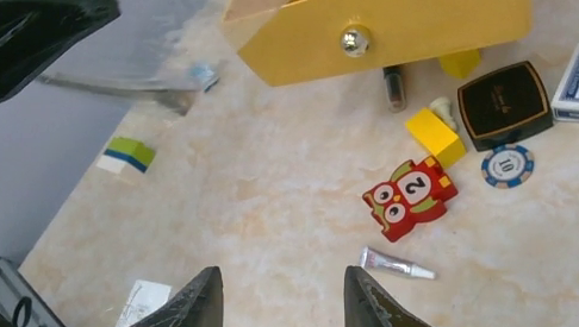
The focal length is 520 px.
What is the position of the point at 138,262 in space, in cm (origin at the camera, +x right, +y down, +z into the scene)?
(-17.5, 11.6, 59.6)

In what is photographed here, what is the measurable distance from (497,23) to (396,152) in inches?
6.42

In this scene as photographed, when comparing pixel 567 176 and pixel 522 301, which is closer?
pixel 522 301

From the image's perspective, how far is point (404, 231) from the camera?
1.393 feet

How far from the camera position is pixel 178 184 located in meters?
0.63

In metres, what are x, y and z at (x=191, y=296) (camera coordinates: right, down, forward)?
(-0.022, 0.030, 0.112)

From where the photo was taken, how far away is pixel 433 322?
1.230 ft

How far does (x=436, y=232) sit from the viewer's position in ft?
1.36

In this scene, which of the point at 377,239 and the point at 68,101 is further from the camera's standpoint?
the point at 68,101

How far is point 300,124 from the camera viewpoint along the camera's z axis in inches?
22.47

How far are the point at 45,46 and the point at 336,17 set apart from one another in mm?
199

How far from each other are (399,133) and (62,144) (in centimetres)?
55.4

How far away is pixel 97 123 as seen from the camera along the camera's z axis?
0.84 metres

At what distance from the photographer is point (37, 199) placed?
0.80 meters

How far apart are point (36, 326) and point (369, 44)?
1.736 feet

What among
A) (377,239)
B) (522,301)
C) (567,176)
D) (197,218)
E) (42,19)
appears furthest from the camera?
(197,218)

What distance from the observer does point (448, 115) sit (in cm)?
45.4

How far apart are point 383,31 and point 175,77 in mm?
157

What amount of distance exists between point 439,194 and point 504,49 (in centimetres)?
16.2

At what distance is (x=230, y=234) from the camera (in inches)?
21.21

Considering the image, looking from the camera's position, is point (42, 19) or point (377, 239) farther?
point (377, 239)

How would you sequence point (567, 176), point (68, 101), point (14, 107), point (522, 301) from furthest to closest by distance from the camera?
point (68, 101), point (14, 107), point (567, 176), point (522, 301)

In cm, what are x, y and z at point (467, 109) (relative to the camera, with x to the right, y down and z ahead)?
(15.1, -4.5, 43.8)
